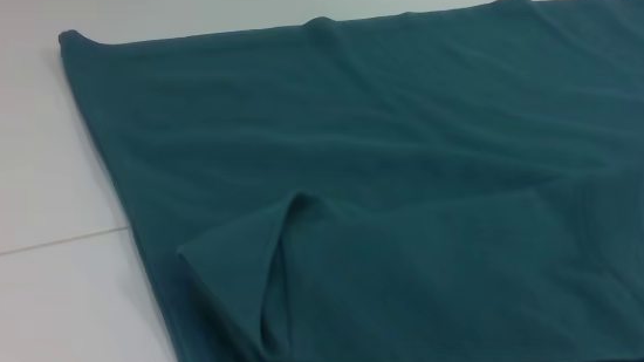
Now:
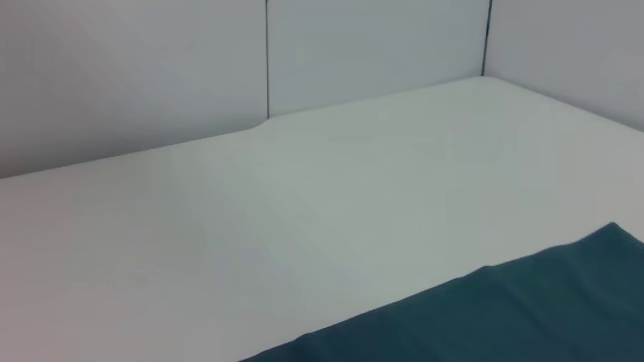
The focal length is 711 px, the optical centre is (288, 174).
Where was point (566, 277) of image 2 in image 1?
[601, 14]
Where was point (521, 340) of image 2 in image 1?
[545, 47]
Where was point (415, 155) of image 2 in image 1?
out of view
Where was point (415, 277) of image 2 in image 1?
[444, 0]
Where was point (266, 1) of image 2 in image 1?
out of view
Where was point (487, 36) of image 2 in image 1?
out of view
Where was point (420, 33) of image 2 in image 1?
out of view
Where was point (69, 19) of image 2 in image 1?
out of view
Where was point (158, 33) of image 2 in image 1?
out of view
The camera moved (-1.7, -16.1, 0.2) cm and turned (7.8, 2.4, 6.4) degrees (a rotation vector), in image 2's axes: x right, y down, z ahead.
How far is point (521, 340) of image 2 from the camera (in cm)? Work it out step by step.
In image 1: (545, 47)
Lens distortion: small
Without the rotation = (545, 47) rotated by (-7.8, -2.4, -6.4) degrees = (498, 121)
Parallax in y = 121 − 340 = -219 px
Pixels from centre = 121 − 174 = -53 px
Depth = (focal length × move down − pixels from centre × move ahead) ÷ parallax = (711 × (-16.1) − (-53) × 0.2) ÷ (-219) = (-11447.1 − (-10.6)) ÷ (-219) = -11436.5 ÷ (-219) = 52.2 cm
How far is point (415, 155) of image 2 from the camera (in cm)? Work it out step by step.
In image 1: out of view, so can't triangulate
Depth ≈ 83.8 cm
